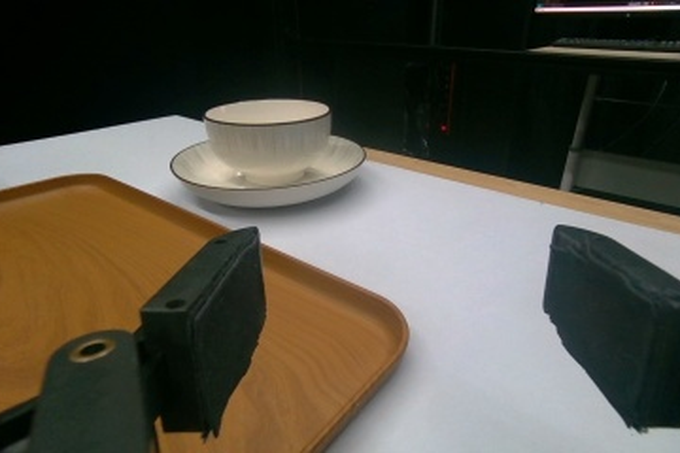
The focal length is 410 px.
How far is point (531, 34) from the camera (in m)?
1.35
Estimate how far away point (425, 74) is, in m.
1.71
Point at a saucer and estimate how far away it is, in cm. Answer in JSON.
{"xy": [316, 184], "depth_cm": 33.3}
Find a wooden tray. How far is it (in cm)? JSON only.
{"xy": [82, 242], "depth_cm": 29.3}
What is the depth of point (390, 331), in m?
0.21
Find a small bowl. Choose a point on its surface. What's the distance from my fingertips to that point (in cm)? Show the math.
Where the fingertips would meet: pixel (402, 250), depth: about 11.2 cm
Small bowl: pixel (269, 134), depth: about 33.4 cm
Ahead = object depth - fingertip depth = 33.4 - 11.2 = 22.2 cm
Right of the fingertips: about -9.0 cm
Down from the fingertips: about -8.1 cm
Distance = sqrt(ahead^2 + right^2 + down^2) = sqrt(22.2^2 + (-9.0)^2 + (-8.1)^2) = 25.3 cm
